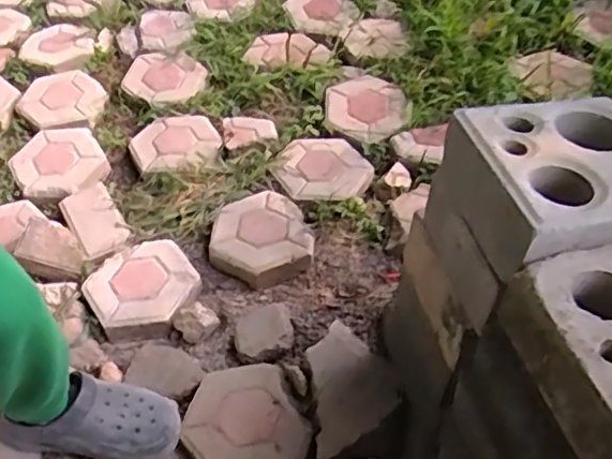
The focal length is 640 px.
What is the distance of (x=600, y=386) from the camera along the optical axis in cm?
51.7

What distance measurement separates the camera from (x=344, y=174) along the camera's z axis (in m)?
1.318

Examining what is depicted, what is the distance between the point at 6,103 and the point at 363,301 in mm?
1004

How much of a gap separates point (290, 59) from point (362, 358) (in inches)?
34.25

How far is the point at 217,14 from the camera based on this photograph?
66.41 inches

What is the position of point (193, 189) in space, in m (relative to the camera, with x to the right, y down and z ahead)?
(-0.237, -0.085, 1.327)

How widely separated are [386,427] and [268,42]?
3.410 feet

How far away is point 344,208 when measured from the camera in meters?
1.271

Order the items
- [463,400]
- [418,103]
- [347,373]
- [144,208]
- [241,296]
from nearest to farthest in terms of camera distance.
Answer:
[463,400] → [347,373] → [241,296] → [144,208] → [418,103]

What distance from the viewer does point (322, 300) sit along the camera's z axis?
1.170 metres

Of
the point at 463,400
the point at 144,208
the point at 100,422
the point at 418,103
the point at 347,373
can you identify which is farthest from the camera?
the point at 418,103

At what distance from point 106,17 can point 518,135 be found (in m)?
1.381

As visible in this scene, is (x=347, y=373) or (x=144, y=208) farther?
(x=144, y=208)

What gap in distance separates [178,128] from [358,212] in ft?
1.563

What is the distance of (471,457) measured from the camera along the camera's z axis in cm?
80.1

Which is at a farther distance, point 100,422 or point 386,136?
point 386,136

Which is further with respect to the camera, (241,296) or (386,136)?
(386,136)

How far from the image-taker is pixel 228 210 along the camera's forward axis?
4.146 feet

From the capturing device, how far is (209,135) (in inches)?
56.38

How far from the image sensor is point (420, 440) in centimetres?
96.1

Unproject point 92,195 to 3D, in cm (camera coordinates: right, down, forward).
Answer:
(-45.5, -7.2, 133.1)

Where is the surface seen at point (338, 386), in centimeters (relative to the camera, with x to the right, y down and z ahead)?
(5.1, 24.9, 101.4)

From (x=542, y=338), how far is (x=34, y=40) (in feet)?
5.206
